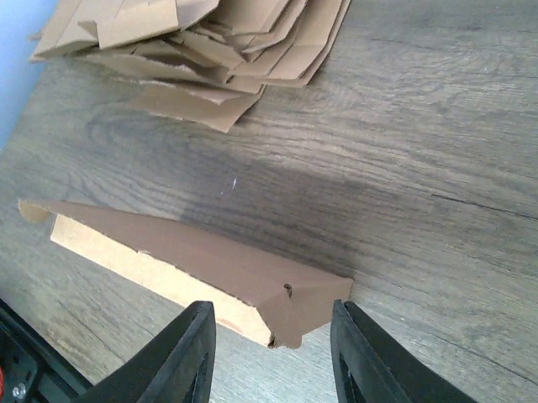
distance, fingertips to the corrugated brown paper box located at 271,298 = 2 in
